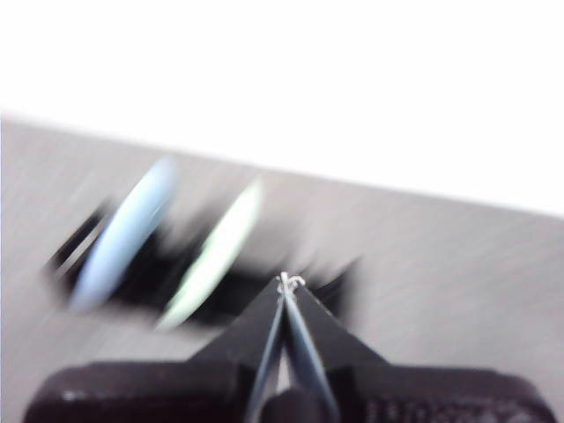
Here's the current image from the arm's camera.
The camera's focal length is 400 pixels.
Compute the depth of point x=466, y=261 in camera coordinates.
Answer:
That's 25.5 in.
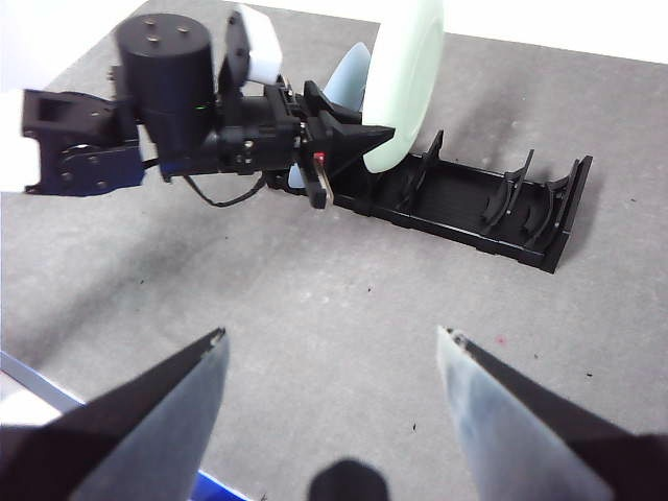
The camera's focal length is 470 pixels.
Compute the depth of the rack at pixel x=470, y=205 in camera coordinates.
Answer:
That's 23.9 in.
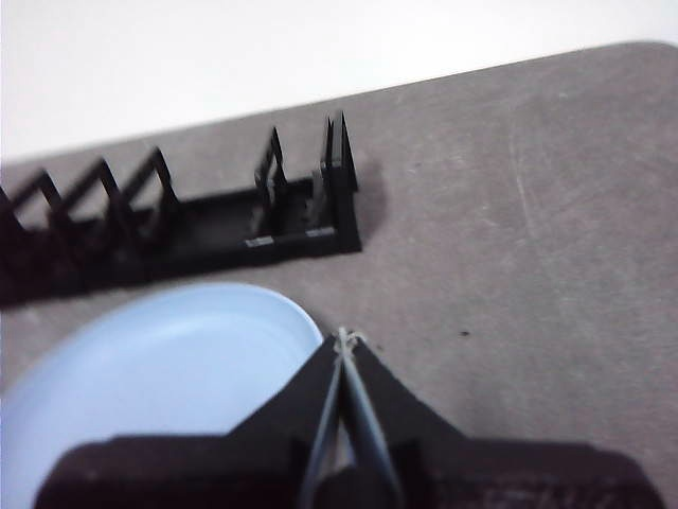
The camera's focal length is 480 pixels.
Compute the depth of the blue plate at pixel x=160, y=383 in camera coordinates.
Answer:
That's 12.0 in.
